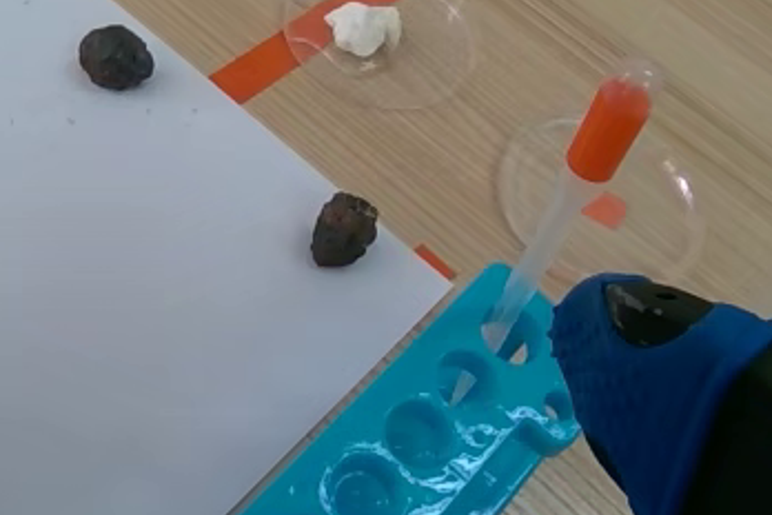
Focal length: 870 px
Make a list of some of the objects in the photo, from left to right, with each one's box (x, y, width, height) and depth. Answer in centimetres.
dark rock: [78, 24, 77, 67]; 34.5 cm
dark rock: [311, 191, 66, 75]; 32.2 cm
white cotton piece: [324, 2, 78, 56]; 38.5 cm
clear petri dish: [497, 115, 208, 185]; 38.0 cm
orange tape strip: [581, 191, 47, 38]; 37.8 cm

